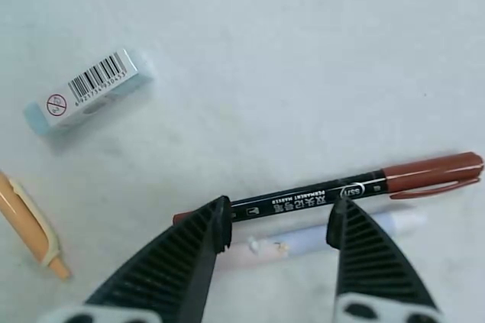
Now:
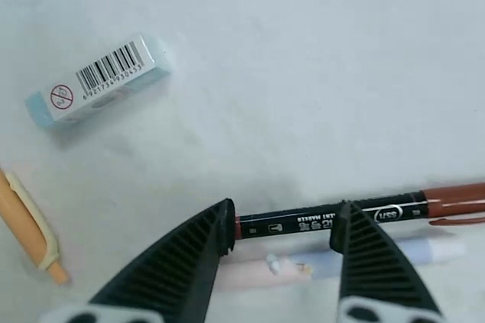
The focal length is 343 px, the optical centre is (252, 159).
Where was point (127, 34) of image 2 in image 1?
[112, 47]
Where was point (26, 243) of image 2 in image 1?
[29, 242]
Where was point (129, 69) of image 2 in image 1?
[114, 76]
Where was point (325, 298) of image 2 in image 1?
[304, 275]
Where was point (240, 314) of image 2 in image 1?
[227, 295]
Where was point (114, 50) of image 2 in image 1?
[101, 61]
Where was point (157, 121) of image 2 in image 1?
[143, 122]
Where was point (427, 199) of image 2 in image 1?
[386, 176]
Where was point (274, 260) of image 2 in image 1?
[253, 241]
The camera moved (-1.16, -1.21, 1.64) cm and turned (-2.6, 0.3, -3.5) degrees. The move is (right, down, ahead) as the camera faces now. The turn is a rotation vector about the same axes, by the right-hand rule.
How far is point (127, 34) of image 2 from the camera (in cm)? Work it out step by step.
Same point in image 1: (112, 47)
Lens distortion: small
Corrected for the turn = (112, 47) rotated by (2.6, -0.3, 3.5) degrees = (115, 21)
Parallax in y = 21 - 34 = -13 px
Pixels from centre = 21 - 159 = -138 px
Depth = (focal length * move down - pixels from centre * move ahead) / parallax = (343 * (-1.21) - (-138) * 1.64) / (-13) = (-415.03 - (-226.32)) / (-13) = -188.71 / (-13) = 14.5 cm
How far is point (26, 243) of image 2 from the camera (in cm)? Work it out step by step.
Same point in image 1: (29, 242)
Lens distortion: small
Corrected for the turn = (29, 242) rotated by (2.6, -0.3, 3.5) degrees = (24, 212)
Parallax in y = 212 - 243 = -31 px
Pixels from centre = 212 - 159 = 53 px
Depth = (focal length * move down - pixels from centre * move ahead) / parallax = (343 * (-1.21) - 53 * 1.64) / (-31) = (-415.03 - 86.92) / (-31) = -501.95 / (-31) = 16.2 cm
